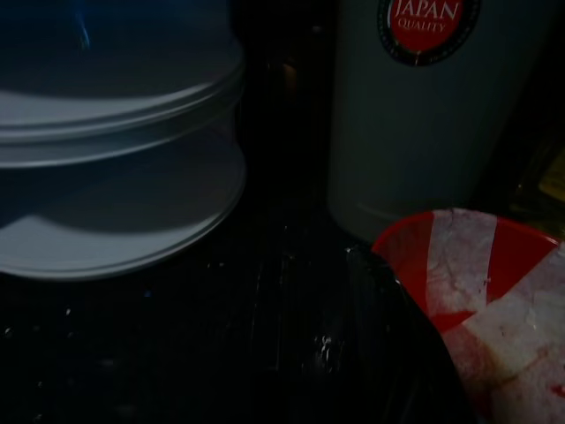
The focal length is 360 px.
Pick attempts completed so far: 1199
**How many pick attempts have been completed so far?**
1199 pick attempts

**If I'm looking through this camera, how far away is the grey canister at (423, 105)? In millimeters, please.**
206 millimetres

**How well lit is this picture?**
Very dimly lit.

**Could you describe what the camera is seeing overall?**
A dark, shiny black surface fills much of the view, with pale round plates or trays arranged in tiers on the left. On the right stands a light-coloured container with a red and black round label, and in front of it is a red and white striped bowl or tub. The background is mostly lost in darkness.

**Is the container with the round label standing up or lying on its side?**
It is standing upright.

